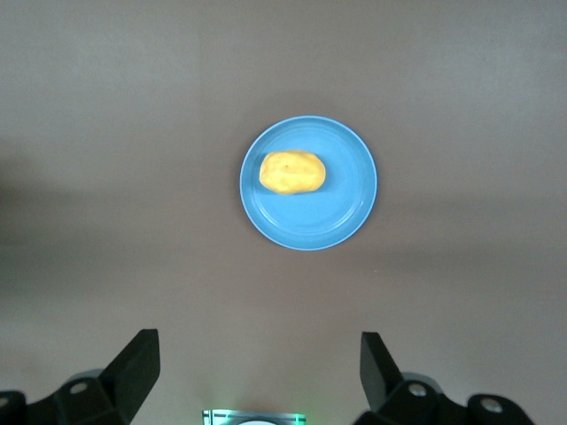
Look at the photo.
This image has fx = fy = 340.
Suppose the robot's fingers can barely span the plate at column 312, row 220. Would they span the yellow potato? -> yes
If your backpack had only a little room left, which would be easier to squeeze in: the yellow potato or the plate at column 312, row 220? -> the yellow potato
